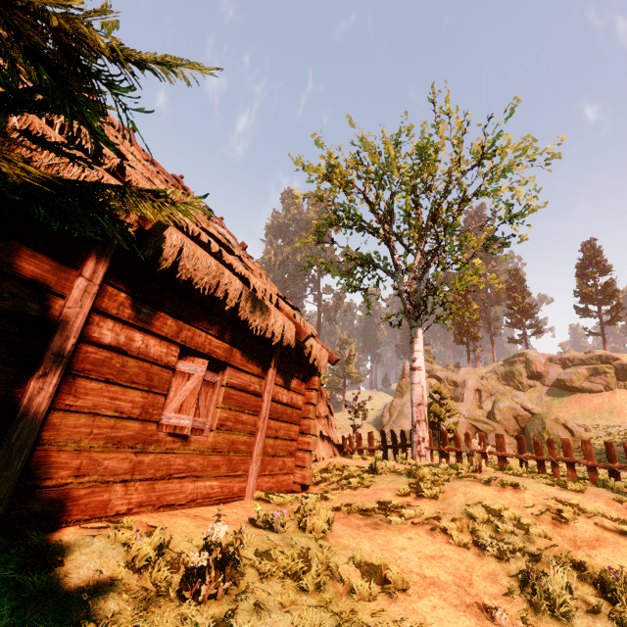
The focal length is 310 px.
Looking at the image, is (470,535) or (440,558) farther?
(470,535)

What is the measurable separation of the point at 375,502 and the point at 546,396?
38453 millimetres

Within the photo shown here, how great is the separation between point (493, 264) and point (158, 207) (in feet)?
243

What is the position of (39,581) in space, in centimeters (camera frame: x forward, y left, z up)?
(246, 215, -211)

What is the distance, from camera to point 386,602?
331 cm

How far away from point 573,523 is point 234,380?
19.8 ft

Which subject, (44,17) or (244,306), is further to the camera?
(244,306)

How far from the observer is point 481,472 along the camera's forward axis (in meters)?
7.33

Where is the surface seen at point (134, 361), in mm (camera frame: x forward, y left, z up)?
(4031, 2299, -611)

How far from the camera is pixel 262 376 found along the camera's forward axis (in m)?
6.55

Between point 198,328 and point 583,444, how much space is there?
1177 cm

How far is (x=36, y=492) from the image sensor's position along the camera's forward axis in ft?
10.1

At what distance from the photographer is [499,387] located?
38.7 meters

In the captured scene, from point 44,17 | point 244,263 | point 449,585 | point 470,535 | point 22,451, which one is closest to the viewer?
point 44,17

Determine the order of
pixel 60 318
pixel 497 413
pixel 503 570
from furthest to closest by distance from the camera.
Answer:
pixel 497 413, pixel 503 570, pixel 60 318

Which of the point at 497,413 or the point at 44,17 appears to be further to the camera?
the point at 497,413

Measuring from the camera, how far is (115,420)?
149 inches

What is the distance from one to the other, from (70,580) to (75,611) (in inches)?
12.5

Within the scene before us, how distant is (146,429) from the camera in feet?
13.5

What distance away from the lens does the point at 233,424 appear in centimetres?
568

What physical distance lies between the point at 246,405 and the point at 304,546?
107 inches

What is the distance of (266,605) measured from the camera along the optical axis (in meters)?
2.89

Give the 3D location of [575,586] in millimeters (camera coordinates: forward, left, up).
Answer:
(3627, -3032, -3157)
